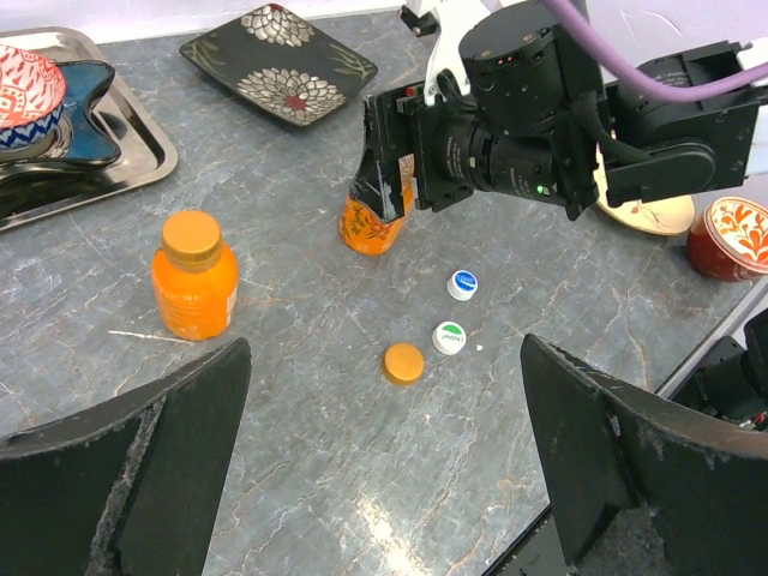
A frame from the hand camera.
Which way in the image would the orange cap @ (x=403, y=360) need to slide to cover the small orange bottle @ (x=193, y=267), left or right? Left.
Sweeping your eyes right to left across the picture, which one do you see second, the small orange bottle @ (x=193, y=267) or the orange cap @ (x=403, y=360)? The small orange bottle.
